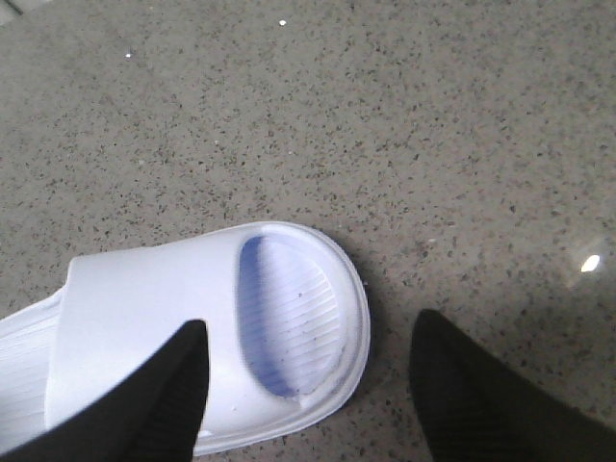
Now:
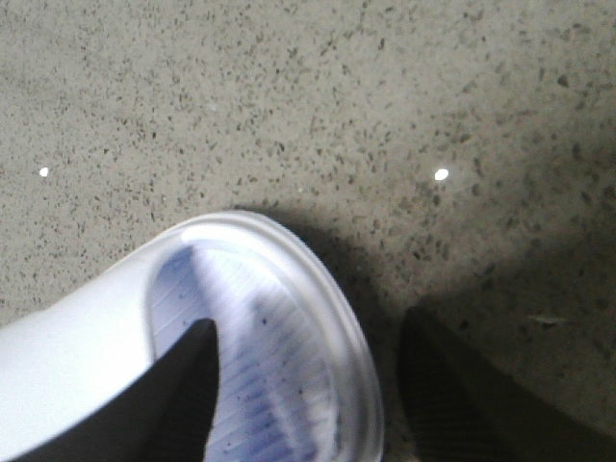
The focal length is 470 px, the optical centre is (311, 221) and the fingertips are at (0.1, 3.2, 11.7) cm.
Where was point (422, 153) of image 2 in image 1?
[423, 225]
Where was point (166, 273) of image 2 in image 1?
[246, 247]
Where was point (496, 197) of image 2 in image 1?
[460, 261]
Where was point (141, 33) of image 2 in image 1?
[253, 96]
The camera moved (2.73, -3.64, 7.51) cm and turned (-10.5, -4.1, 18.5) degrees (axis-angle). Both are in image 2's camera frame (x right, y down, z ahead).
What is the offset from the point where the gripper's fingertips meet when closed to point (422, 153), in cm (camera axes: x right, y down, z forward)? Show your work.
In image 1: (423, 225)
Lens distortion: small
Without the rotation = (423, 225) rotated by (10.5, 4.1, -18.5) degrees = (443, 96)
Shift in y = 96 - 153 = -57 px
Pixels from centre = 96 - 221 = -125 px
Depth = (focal length × move down - pixels from centre × move ahead) / shift = (470 × (-3.64) - (-125) × 7.51) / (-57) = (-1710.8 - (-938.75)) / (-57) = -772.05 / (-57) = 13.5 cm
Right of the camera = (x - centre x) × depth / focal length = (422 - 311) × 13.5 / 470 = 3.2 cm
Down from the camera = (y - centre y) × depth / focal length = (153 - 221) × 13.5 / 470 = -2.0 cm
Offset = (right, down, depth) - fingertips = (3.2, -2.0, 13.5) - (0.1, 3.2, 11.7) = (3.1, -5.2, 1.8) cm
Is that point where the fingertips would close? no
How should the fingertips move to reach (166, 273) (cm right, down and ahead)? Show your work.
In image 1: (246, 247)
Lens distortion: small
Without the rotation = (246, 247) rotated by (10.5, 4.1, -18.5) degrees = (277, 176)
Shift in x = 277 - 166 = 111 px
Pixels from centre = 277 - 311 = -34 px
Depth = (focal length × move right - pixels from centre × move ahead) / shift = (470 × 2.73 - (-34) × 7.51) / 111 = (1283.1 - (-255.34)) / 111 = 1538.44 / 111 = 13.9 cm
Right of the camera = (x - centre x) × depth / focal length = (166 - 311) × 13.9 / 470 = -4.3 cm
Down from the camera = (y - centre y) × depth / focal length = (273 - 221) × 13.9 / 470 = 1.5 cm
Offset = (right, down, depth) - fingertips = (-4.3, 1.5, 13.9) - (0.1, 3.2, 11.7) = (-4.4, -1.7, 2.2) cm
Is that point where the fingertips would close? no
